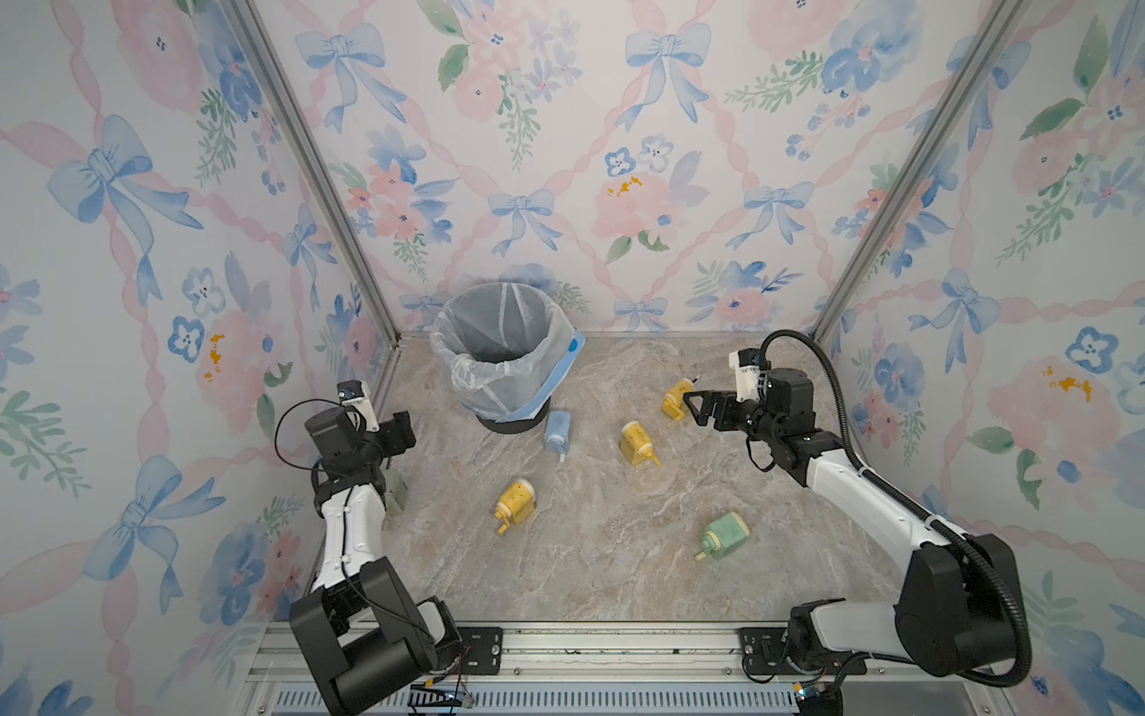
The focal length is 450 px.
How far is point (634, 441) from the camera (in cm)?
93.5
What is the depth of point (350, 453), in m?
0.64
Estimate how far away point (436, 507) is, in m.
0.92
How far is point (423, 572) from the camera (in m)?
0.84
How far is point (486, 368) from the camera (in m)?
0.80
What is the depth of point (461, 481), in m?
0.96
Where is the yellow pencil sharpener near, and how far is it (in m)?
(516, 505), 0.848 m
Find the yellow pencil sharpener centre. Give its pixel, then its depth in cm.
(636, 444), 93.2 cm
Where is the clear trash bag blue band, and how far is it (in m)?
(511, 345), 1.031 m
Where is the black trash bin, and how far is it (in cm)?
(504, 428), 103.4 cm
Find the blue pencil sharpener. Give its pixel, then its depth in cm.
(559, 424), 95.9 cm
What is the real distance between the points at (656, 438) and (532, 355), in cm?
38.2
